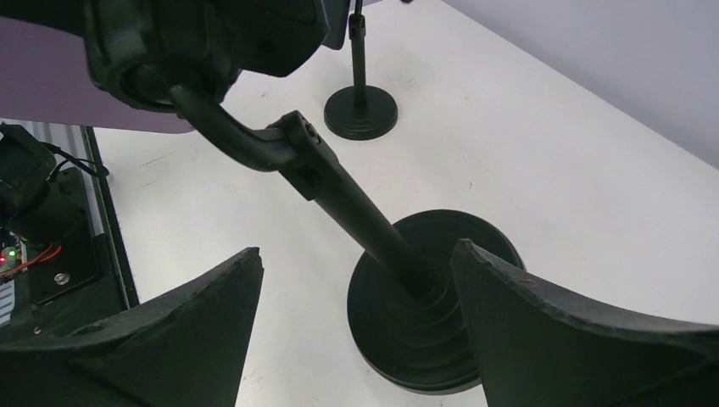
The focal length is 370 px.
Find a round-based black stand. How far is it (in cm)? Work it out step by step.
Position in the image: (355, 122)
Edge pixels: (325, 113), (397, 113)
Size in the image = 397 - 325 = 72 px
Physical size ≈ 10.8 cm
Depth = focal length · physical size / size in the image = 370 · 10.8 / 72 = 55.5 cm
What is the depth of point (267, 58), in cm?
10.0
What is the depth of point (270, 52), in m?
0.098
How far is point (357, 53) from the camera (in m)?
0.483
